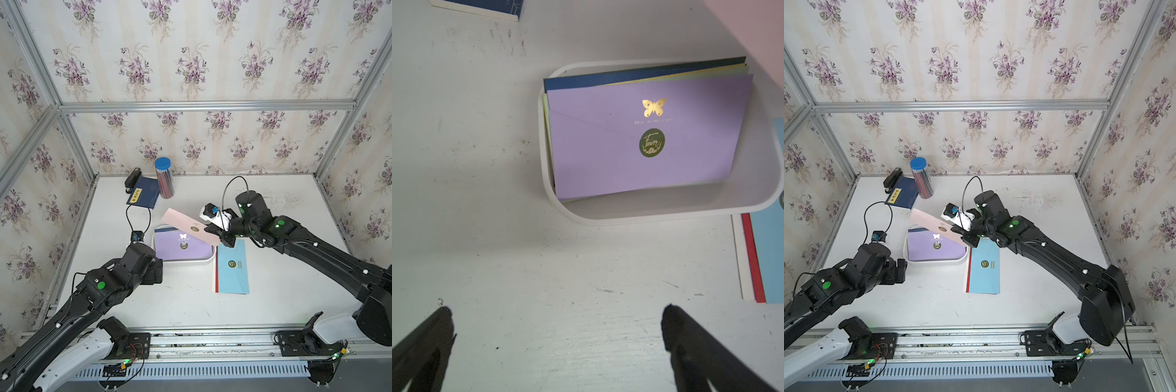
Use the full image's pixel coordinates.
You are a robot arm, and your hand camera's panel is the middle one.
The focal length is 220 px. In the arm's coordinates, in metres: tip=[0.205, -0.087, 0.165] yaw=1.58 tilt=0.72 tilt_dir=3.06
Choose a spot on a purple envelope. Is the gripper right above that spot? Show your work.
Purple envelope: at (626, 162)
Going straight down, the gripper lands at: (553, 278)
Error right in the image: about 0.077 m
Error up in the image: about 0.114 m
Image right, in the arm's axes = (cos(yaw), sin(yaw)) = (cos(1.58), sin(1.58)) = (-0.009, 1.000)
Image up, in the arm's axes = (-sin(yaw), cos(yaw)) = (-1.000, -0.009)
Move = error right * image right + error up * image up = 0.077 * (-0.009, 1.000) + 0.114 * (-1.000, -0.009) = (-0.115, 0.076) m
Goal = tip + move = (0.205, -0.087) + (-0.115, 0.076) = (0.090, -0.011) m
Distance to move = sqrt((-0.115)^2 + 0.076^2) = 0.138 m
Lined up (within 0.02 m)? 0.138 >= 0.02, so no
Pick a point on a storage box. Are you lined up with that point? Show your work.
Storage box: at (660, 218)
Going straight down, the gripper lands at: (553, 278)
Error right in the image: about 0.110 m
Error up in the image: about 0.058 m
Image right, in the arm's axes = (cos(yaw), sin(yaw)) = (cos(1.58), sin(1.58)) = (-0.009, 1.000)
Image up, in the arm's axes = (-sin(yaw), cos(yaw)) = (-1.000, -0.009)
Move = error right * image right + error up * image up = 0.110 * (-0.009, 1.000) + 0.058 * (-1.000, -0.009) = (-0.059, 0.109) m
Goal = tip + move = (0.205, -0.087) + (-0.059, 0.109) = (0.146, 0.022) m
Distance to move = sqrt((-0.059)^2 + 0.109^2) = 0.124 m
Lined up (within 0.02 m)? 0.124 >= 0.02, so no
